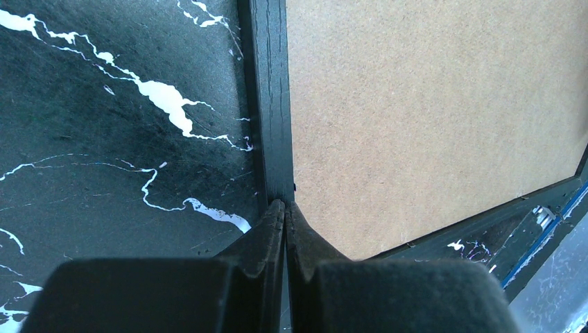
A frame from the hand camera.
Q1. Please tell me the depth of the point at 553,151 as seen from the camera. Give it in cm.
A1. It's roughly 26.4 centimetres from the lens.

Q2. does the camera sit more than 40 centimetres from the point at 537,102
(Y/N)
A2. N

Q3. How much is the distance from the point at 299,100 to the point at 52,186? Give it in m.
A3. I get 0.109 metres.

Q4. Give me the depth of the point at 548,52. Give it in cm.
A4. Roughly 20.7 centimetres from the viewpoint.

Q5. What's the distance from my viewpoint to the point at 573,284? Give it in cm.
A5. Depth: 48.2 centimetres.

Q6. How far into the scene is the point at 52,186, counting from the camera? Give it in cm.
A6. Around 11.8 centimetres.

